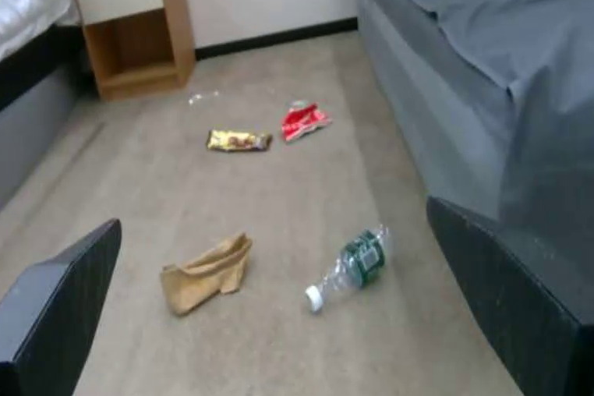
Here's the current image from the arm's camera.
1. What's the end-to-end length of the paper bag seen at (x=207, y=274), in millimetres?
Roughly 172 millimetres
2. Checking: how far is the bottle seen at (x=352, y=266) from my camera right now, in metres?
Roughly 0.669 metres
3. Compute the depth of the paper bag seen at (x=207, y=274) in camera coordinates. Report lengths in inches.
Roughly 29.4 inches
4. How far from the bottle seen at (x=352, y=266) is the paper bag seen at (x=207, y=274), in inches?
Roughly 10.7 inches
